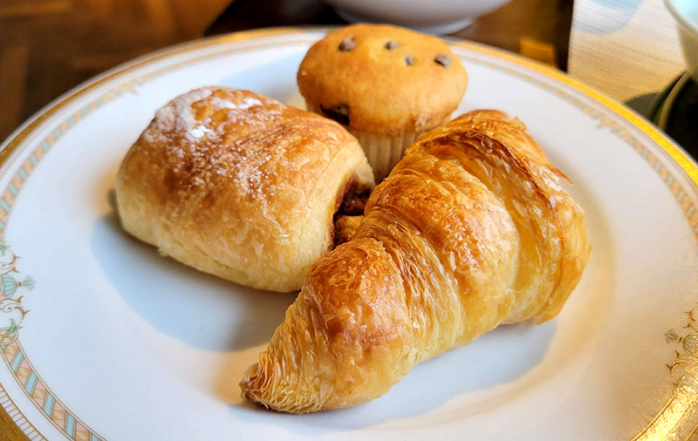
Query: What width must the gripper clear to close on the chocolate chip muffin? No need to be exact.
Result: Around 5 centimetres across.
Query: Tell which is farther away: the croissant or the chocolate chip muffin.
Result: The chocolate chip muffin is further away.
